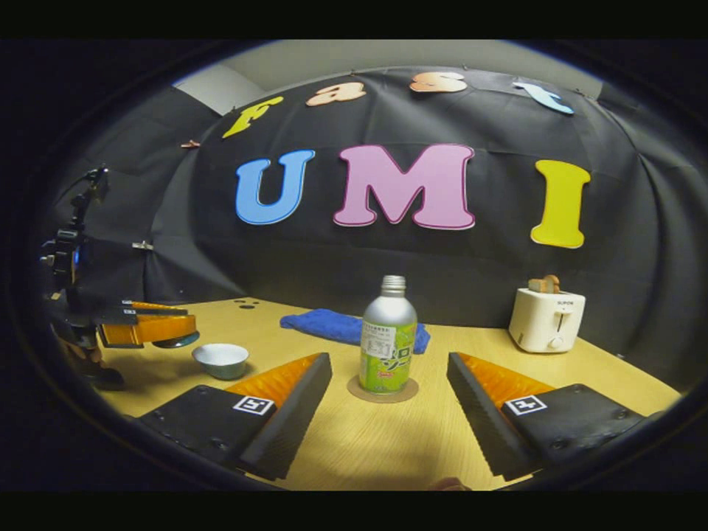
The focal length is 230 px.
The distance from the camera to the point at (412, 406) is 0.21 m.
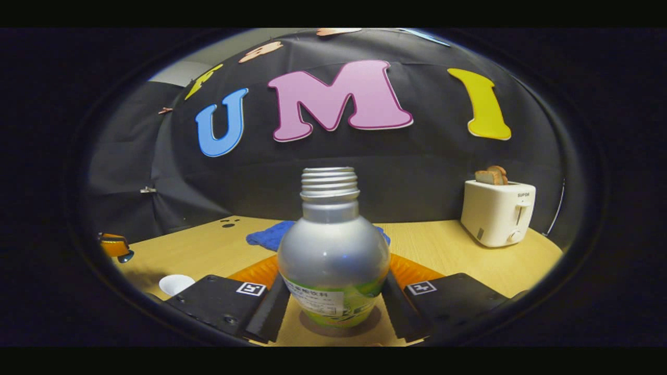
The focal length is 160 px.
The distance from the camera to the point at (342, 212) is 0.09 m.
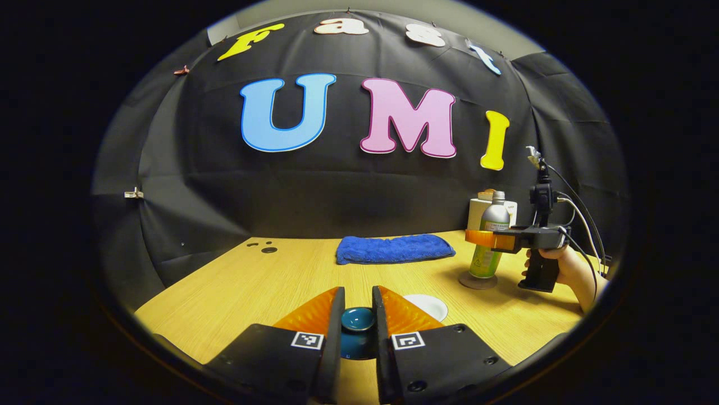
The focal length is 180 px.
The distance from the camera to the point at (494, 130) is 0.59 m.
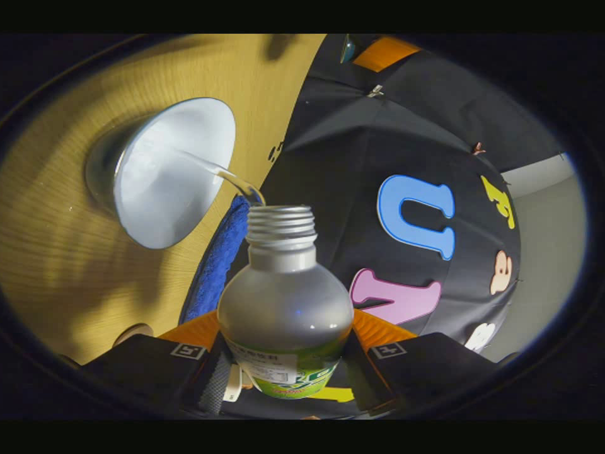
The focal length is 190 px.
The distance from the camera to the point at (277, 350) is 0.07 m.
